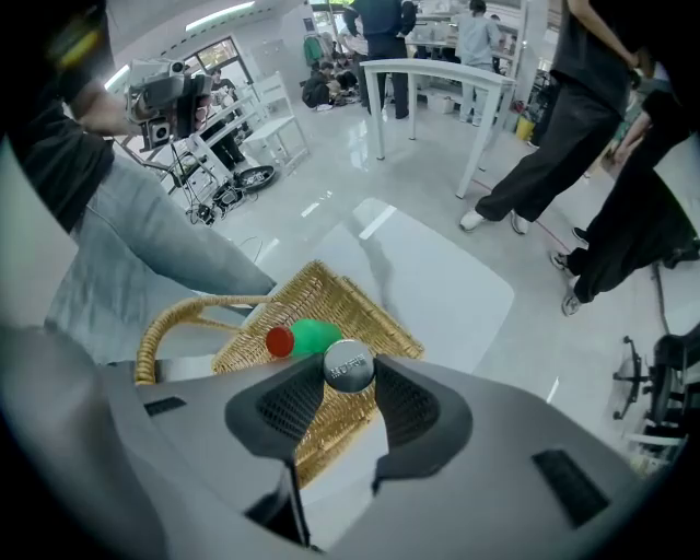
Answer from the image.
Work out how far the wicker basket at 353,304 is from the camera's viewpoint. It's roughly 166 millimetres from the lens.
Depth-wise, which is further back, pixel 336,282 or pixel 433,265? Pixel 433,265 is further.
If you stretched a string from the wicker basket at 353,304 straight to the round silver disc at 348,364, how long would it be? 75 millimetres
i need the depth for the round silver disc at 348,364 It's roughly 95 millimetres from the lens.
Camera-to-pixel 347,133 range? 1496 millimetres from the camera.
I need to know: is pixel 313,166 over 2800 millimetres from the camera? No.
